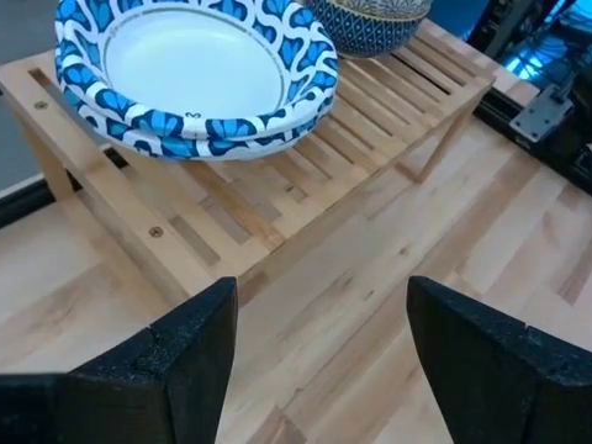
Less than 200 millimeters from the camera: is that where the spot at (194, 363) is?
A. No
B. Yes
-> B.
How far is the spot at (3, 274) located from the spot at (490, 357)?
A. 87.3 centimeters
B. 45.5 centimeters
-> B.
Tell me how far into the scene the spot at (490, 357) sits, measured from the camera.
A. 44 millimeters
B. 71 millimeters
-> B.
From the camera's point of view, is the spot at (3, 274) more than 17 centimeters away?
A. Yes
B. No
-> A.
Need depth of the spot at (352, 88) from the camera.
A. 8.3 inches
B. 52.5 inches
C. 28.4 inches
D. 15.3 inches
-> D.
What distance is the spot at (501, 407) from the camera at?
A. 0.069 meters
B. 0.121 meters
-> A.
